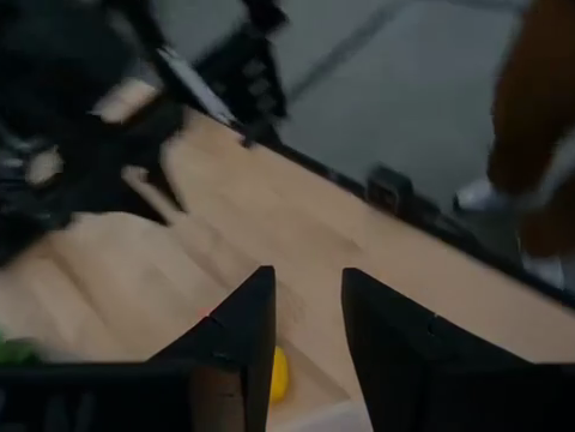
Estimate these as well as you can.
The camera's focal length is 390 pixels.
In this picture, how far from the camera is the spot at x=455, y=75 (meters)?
2.049
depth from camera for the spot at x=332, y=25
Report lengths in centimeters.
261.1
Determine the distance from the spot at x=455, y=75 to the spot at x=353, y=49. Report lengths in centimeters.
64.9
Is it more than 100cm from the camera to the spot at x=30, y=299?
no
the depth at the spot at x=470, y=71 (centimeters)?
204.4
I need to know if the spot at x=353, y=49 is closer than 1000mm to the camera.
no
